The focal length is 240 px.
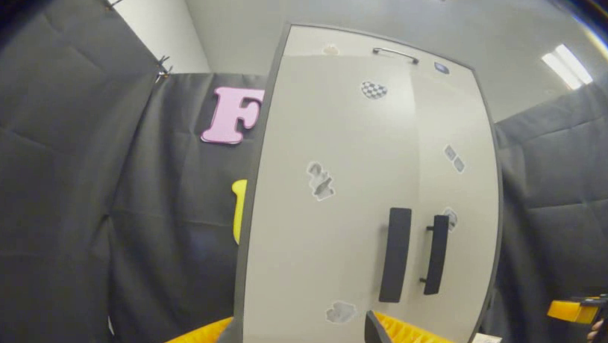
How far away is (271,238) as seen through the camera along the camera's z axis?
36.8 centimetres

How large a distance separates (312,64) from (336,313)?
557 millimetres

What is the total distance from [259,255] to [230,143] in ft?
2.425

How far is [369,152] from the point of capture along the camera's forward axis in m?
0.423

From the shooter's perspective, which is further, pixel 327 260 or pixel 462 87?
pixel 462 87

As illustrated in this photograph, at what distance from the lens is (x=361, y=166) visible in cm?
41.1

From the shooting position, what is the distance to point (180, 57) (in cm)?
169.1

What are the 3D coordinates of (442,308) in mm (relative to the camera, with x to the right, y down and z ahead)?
(312, 331, 375)

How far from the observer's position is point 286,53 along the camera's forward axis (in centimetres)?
49.5

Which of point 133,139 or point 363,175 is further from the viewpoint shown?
point 133,139

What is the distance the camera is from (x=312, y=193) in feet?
1.263

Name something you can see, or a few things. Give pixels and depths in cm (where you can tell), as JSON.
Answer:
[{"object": "grey shoe cabinet", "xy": [362, 226], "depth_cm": 38.1}, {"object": "black handle", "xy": [396, 254]}]

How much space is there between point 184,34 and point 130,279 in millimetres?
2177

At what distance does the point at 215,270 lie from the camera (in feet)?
2.697

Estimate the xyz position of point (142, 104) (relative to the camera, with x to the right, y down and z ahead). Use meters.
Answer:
(-0.814, -0.416, 0.976)

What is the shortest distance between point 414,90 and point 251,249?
52.6cm

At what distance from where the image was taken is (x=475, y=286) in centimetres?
39.4

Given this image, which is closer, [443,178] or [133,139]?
[443,178]
